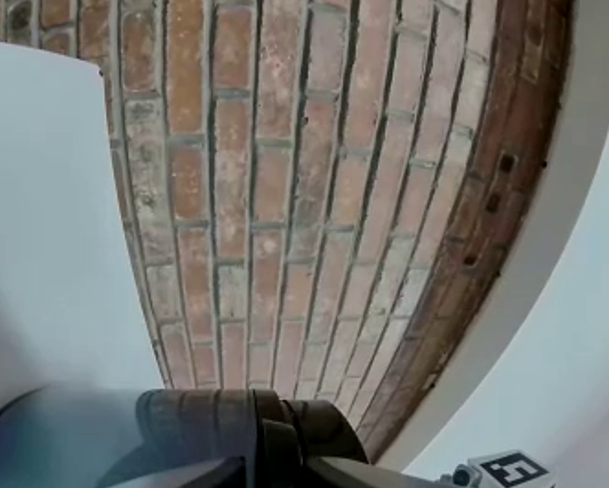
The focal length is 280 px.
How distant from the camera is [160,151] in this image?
0.360 m

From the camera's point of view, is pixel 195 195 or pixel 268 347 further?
pixel 268 347

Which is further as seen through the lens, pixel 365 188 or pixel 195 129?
pixel 365 188

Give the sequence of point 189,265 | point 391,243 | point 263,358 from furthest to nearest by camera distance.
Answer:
point 263,358 → point 391,243 → point 189,265

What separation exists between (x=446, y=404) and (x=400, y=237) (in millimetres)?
441

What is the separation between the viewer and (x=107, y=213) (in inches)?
12.55

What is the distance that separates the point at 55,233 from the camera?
0.205 meters

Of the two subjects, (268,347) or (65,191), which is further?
(268,347)

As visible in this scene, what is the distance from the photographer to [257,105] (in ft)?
1.211

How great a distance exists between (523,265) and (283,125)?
0.478 meters

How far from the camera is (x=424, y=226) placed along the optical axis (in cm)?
48.9

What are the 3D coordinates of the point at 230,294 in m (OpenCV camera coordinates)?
(-0.129, 0.085, 0.464)

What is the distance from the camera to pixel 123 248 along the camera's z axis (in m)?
0.365

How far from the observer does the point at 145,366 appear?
0.408m

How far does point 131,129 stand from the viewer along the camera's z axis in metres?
0.340

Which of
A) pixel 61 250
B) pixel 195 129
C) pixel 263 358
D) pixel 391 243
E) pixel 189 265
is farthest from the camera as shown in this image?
pixel 263 358

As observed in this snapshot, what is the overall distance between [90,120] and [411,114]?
42.2 cm

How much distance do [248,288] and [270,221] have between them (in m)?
0.125

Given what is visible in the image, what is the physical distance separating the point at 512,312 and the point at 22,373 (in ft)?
2.299

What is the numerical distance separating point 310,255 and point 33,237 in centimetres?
37.7

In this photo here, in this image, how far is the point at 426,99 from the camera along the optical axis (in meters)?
0.408

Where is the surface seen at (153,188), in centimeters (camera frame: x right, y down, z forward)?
(-21.3, -8.9, 37.5)

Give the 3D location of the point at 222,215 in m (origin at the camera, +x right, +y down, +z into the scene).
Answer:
(-0.120, -0.045, 0.412)
